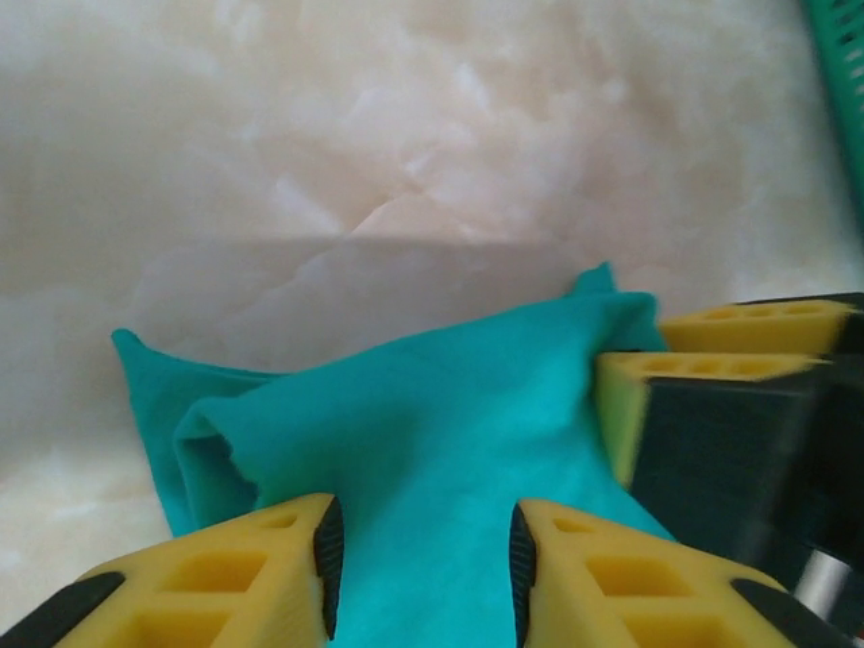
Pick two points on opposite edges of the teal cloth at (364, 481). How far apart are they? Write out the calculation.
True span ~ 12.6 cm
Edge pixels: (165, 508), (601, 450)
Span in the image = sqrt((601 - 165)**2 + (508 - 450)**2) = 440 px
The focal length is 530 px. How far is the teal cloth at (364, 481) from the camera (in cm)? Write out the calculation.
Depth = focal length * true span / span in the image = 530 * 12.6 / 440 = 15.2 cm
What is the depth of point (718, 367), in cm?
13.8
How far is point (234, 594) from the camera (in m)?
0.061
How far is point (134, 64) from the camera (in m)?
0.144
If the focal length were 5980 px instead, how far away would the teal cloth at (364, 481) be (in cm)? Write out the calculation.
Depth = focal length * true span / span in the image = 5980 * 12.6 / 440 = 171.2 cm
